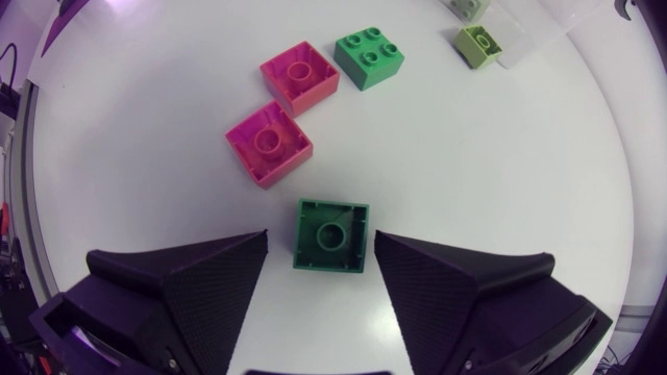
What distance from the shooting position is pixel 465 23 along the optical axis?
0.17 meters

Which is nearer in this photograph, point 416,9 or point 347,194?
point 347,194

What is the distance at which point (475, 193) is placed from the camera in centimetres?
13.2

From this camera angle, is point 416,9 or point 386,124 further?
point 416,9

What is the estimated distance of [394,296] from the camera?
0.09 m

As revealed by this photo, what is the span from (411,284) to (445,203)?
7.4 cm

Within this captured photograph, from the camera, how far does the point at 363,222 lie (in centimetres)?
10.4

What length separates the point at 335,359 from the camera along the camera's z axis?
0.354ft

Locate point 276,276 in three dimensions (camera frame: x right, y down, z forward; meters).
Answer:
(-0.025, 0.054, 0.117)

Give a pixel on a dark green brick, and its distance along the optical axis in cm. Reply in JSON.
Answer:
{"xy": [332, 236], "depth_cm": 10.8}

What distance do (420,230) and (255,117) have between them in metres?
0.11

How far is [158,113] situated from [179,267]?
0.434 feet

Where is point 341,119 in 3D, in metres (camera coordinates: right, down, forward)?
(0.010, -0.033, 0.136)

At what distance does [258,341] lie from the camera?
0.11 metres

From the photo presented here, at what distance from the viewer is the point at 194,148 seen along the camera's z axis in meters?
0.13

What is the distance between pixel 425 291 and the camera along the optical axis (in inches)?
2.51

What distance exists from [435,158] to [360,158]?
48 millimetres

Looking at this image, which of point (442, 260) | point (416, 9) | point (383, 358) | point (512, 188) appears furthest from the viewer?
point (416, 9)
